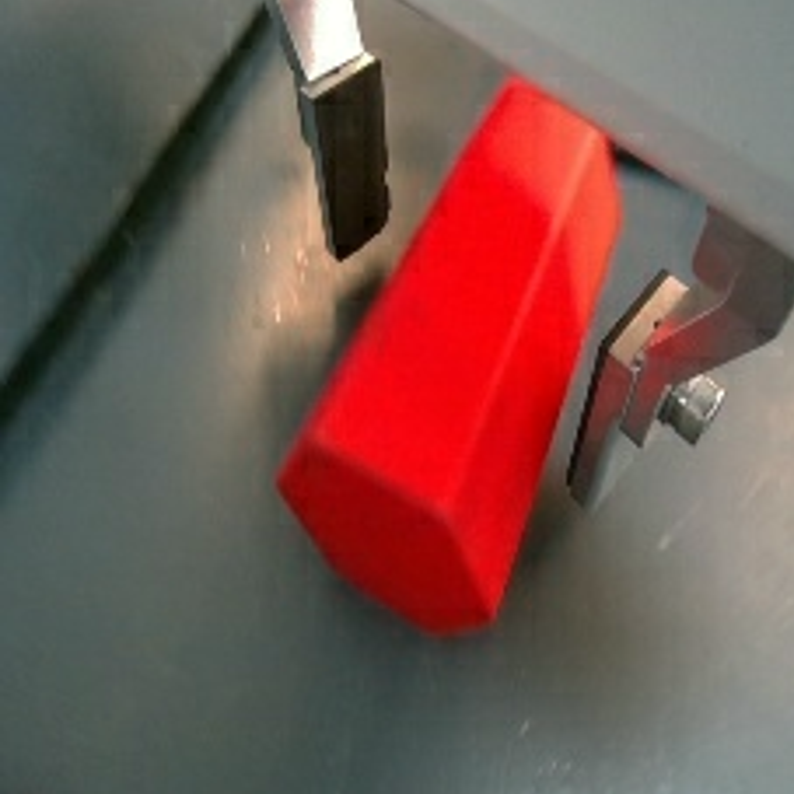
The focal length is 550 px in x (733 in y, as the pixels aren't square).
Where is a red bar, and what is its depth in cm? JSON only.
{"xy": [417, 466], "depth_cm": 9.4}
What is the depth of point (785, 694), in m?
0.126
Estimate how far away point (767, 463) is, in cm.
15.4
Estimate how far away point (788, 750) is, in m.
0.121
